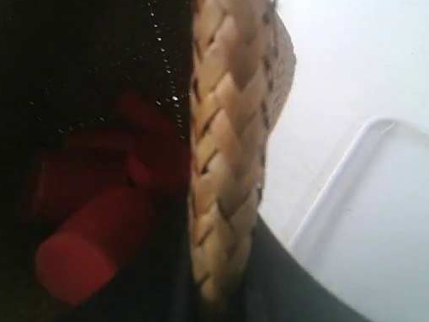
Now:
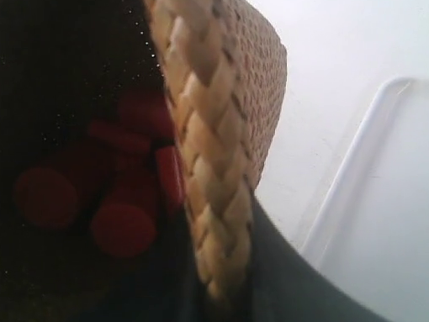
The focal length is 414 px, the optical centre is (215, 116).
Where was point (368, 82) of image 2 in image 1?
[354, 117]
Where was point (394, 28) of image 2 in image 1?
[383, 68]
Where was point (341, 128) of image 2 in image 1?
[324, 158]
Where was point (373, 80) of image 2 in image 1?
[358, 115]
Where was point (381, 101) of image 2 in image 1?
[364, 137]
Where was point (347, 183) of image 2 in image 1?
[323, 213]
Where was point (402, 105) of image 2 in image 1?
[383, 144]
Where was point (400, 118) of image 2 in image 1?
[380, 156]
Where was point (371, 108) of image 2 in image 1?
[354, 143]
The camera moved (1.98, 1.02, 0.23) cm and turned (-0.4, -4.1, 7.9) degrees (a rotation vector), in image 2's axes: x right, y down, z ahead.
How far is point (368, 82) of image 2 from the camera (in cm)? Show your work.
In image 1: (354, 117)
Lens distortion: small
Without the rotation = (354, 117) rotated by (0.4, 4.1, -7.9) degrees = (386, 92)
Disparity in x = 386 - 368 = 18 px
Pixels from centre = 386 - 215 = 171 px
Depth = (focal length * move right - pixels from centre * move ahead) / disparity = (414 * 1.98 - 171 * 0.23) / 18 = (819.72 - 39.33) / 18 = 780.39 / 18 = 43.4 cm
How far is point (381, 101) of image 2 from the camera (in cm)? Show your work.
In image 1: (364, 137)
Lens distortion: small
Without the rotation = (364, 137) rotated by (0.4, 4.1, -7.9) degrees = (400, 111)
Disparity in x = 400 - 381 = 19 px
Pixels from centre = 400 - 215 = 185 px
Depth = (focal length * move right - pixels from centre * move ahead) / disparity = (414 * 1.98 - 185 * 0.23) / 19 = (819.72 - 42.55) / 19 = 777.17 / 19 = 40.9 cm
